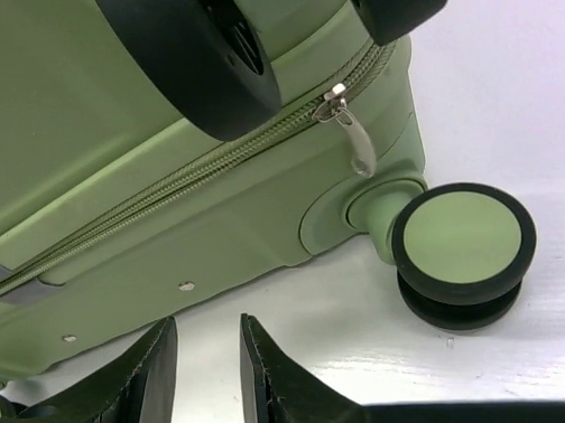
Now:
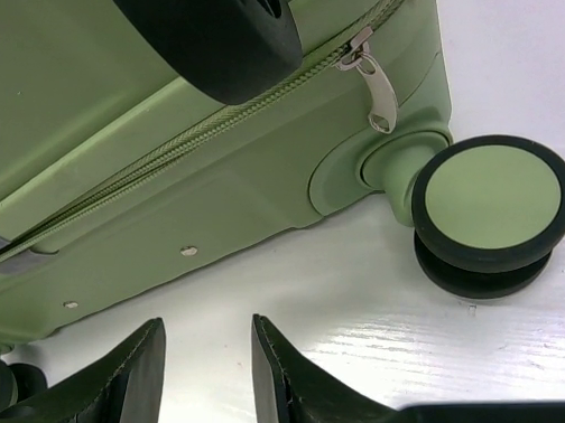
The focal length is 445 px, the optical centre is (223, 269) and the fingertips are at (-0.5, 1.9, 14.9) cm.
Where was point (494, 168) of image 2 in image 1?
[463, 211]
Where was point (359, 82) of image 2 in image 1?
[342, 134]
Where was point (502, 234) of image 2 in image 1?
[472, 270]
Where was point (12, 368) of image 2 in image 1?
[13, 404]
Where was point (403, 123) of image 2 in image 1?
[383, 172]
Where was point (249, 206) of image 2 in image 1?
[243, 245]
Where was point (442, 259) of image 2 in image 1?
[421, 293]
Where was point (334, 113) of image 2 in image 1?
[320, 162]
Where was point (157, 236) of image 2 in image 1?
[156, 271]
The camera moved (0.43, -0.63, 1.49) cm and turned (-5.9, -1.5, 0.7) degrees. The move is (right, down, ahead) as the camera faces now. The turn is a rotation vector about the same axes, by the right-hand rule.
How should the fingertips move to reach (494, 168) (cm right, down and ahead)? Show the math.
Same point in image 1: (463, 211)
Lens distortion: too large to triangulate
Estimated depth ≈ 16.4 cm
Right of the camera ≈ 10.2 cm
Down from the camera ≈ -3.8 cm
Offset = (right, down, depth) - fingertips = (10.2, -3.8, 16.4) - (-0.5, 1.9, 14.9) = (10.7, -5.7, 1.5) cm
Between the fingers? no
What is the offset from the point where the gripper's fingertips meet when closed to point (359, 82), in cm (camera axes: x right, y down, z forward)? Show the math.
Same point in image 1: (342, 134)
Lens distortion: small
Corrected for the turn = (342, 134) rotated by (5.9, 1.5, -0.7) degrees = (357, 79)
Parallax in y = 79 - 82 = -3 px, too small to triangulate
Estimated depth ≈ 14.6 cm
Right of the camera = (x - centre x) × depth / focal length = (359 - 223) × 14.6 / 445 = 4.5 cm
Down from the camera = (y - centre y) × depth / focal length = (82 - 269) × 14.6 / 445 = -6.1 cm
Offset = (right, down, depth) - fingertips = (4.5, -6.1, 14.6) - (-0.5, 1.9, 14.9) = (5.0, -8.0, -0.3) cm
Between the fingers? no
